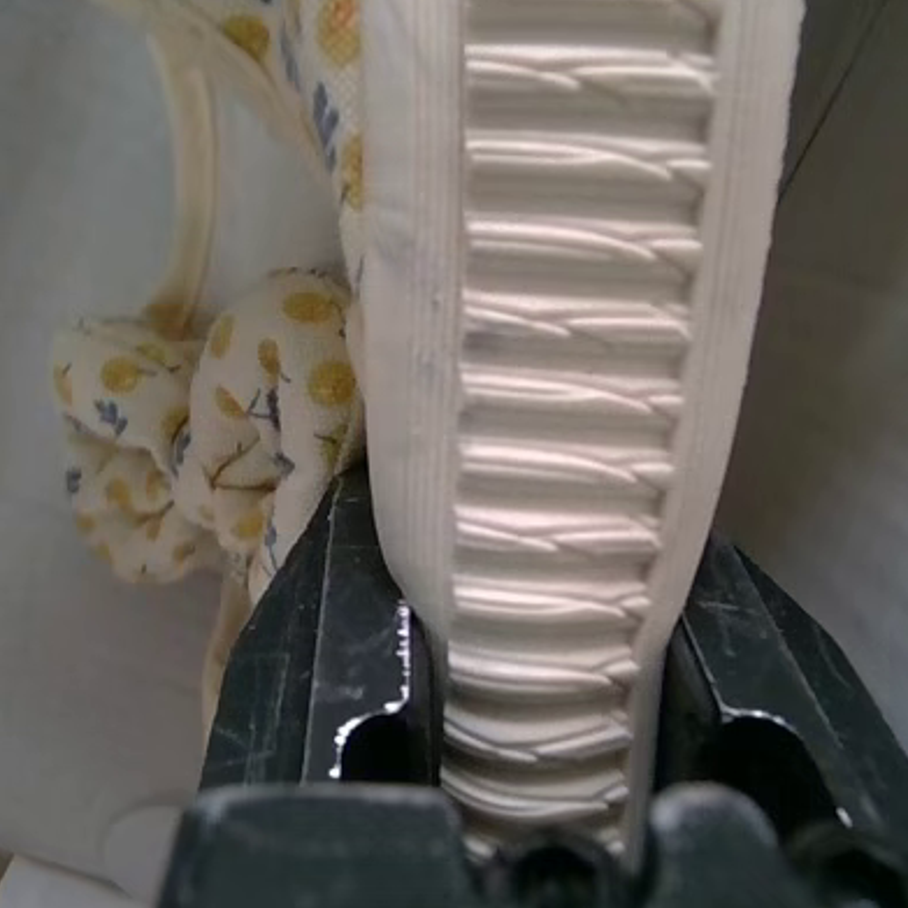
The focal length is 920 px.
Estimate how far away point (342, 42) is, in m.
0.069
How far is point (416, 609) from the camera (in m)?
0.067
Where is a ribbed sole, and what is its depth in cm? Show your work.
Pixel: (579, 56)
Endpoints: (368, 373), (744, 373)
Apparent size = 744 - 368 = 376 px
Physical size ≈ 2.5 cm
Distance from the camera = focal length × physical size / apparent size = 920 × 2.5 / 376 = 6.1 cm
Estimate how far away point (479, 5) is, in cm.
5.5
